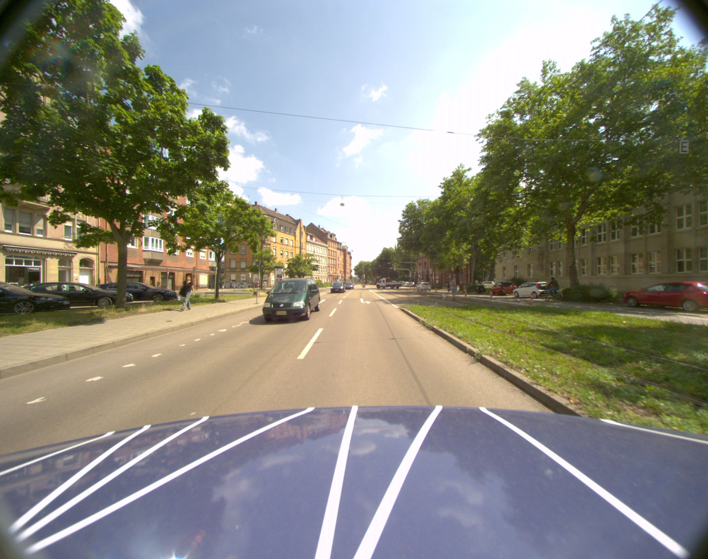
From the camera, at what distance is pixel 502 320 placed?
956 cm

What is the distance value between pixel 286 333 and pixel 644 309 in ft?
62.4

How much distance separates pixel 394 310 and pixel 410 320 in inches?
131

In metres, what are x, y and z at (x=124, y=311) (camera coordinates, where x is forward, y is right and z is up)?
(10.48, -9.75, -1.24)

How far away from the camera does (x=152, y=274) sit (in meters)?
31.4

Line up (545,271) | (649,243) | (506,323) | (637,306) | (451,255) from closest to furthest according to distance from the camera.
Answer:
(506,323)
(637,306)
(649,243)
(545,271)
(451,255)

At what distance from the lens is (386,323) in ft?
30.9

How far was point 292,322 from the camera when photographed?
10188 millimetres

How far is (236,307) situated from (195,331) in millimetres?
6545

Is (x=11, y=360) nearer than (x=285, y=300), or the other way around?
(x=11, y=360)

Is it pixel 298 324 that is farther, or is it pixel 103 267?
pixel 103 267

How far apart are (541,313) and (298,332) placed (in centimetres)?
1109

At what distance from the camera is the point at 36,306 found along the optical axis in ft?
33.5

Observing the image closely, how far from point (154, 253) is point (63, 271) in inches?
339

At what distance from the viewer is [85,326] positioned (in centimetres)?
840

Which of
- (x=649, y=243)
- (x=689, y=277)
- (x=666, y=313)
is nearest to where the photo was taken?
(x=666, y=313)

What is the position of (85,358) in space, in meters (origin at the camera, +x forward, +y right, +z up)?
(5.67, -6.15, -1.74)

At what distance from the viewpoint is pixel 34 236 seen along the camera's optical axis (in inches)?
798

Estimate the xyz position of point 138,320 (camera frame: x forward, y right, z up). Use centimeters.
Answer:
(994, -866, -151)

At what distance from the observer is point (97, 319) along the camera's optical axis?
928 cm

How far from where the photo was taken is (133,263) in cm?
2866

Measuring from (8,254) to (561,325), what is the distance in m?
34.7

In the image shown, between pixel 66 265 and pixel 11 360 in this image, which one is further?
pixel 66 265
